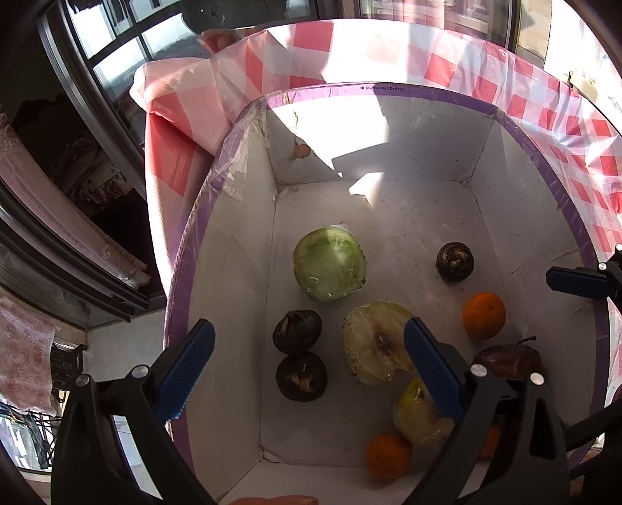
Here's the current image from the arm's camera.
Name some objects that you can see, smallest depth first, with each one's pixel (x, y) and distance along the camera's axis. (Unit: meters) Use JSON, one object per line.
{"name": "pale cut fruit", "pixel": [416, 417], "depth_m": 0.119}
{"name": "dark brown water chestnut", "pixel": [303, 377], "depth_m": 0.161}
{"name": "pale cut fruit", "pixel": [372, 335], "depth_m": 0.163}
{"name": "dark brown water chestnut", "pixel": [298, 331], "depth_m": 0.169}
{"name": "dark brown water chestnut", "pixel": [455, 261], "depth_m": 0.186}
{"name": "green cut vegetable", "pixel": [329, 263], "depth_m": 0.189}
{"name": "white cardboard box", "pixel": [458, 221], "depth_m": 0.226}

